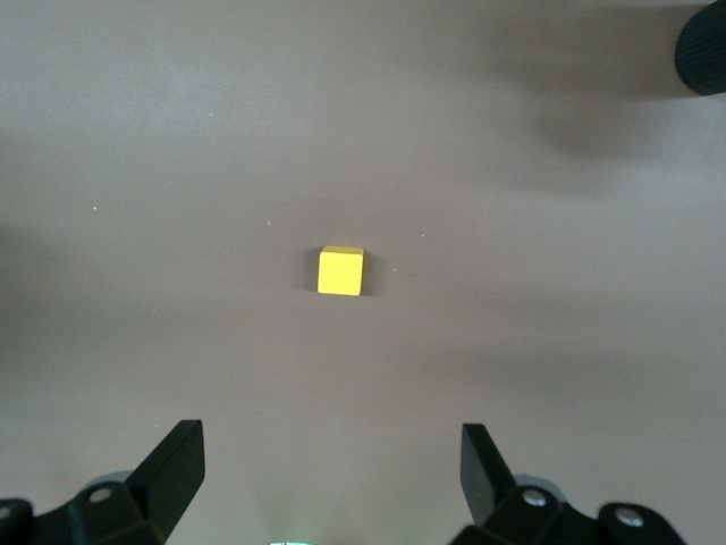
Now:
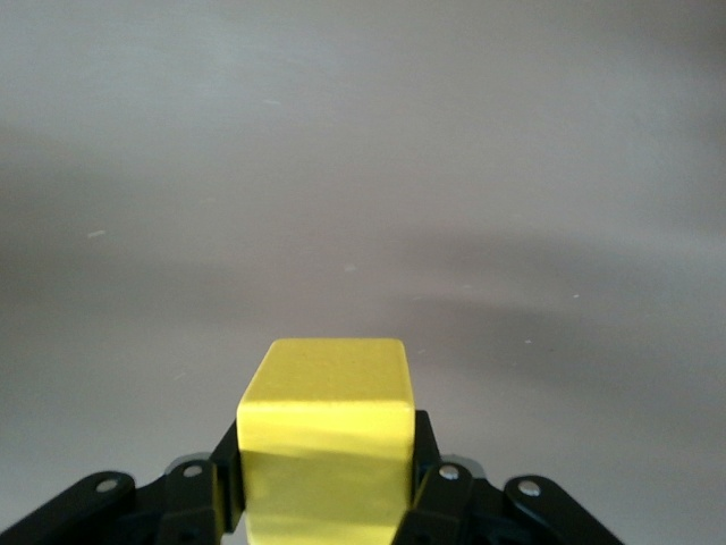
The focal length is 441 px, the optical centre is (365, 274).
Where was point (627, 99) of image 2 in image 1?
[434, 103]
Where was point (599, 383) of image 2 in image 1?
[448, 298]
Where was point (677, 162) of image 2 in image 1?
[473, 142]
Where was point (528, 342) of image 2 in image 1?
[394, 271]
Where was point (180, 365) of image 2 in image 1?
[154, 303]
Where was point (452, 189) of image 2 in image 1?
[330, 166]
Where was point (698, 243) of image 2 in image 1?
[496, 195]
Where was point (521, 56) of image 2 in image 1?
[364, 79]
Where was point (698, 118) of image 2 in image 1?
[480, 113]
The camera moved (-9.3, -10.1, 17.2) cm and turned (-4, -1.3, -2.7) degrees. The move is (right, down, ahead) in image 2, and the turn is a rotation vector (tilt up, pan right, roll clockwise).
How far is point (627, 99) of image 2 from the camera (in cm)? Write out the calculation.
Same point in image 1: (434, 103)
Lens distortion: small
Corrected for the turn = (434, 103) rotated by (4, 1.3, 2.7) degrees = (456, 70)
Shift in x = 456 - 627 = -171 px
Pixels from centre = 456 - 365 = 91 px
Depth = (focal length × move right - pixels from centre × move ahead) / shift = (441 × (-9.3) - 91 × 17.2) / (-171) = (-4101.3 - 1565.2) / (-171) = -5666.5 / (-171) = 33.1 cm
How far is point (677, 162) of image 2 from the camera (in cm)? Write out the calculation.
Same point in image 1: (473, 142)
Lens distortion: small
Corrected for the turn = (473, 142) rotated by (4, 1.3, 2.7) degrees = (493, 112)
Shift in x = 493 - 677 = -184 px
Pixels from centre = 493 - 365 = 128 px
Depth = (focal length × move right - pixels from centre × move ahead) / shift = (441 × (-9.3) - 128 × 17.2) / (-184) = (-4101.3 - 2201.6) / (-184) = -6302.9 / (-184) = 34.3 cm
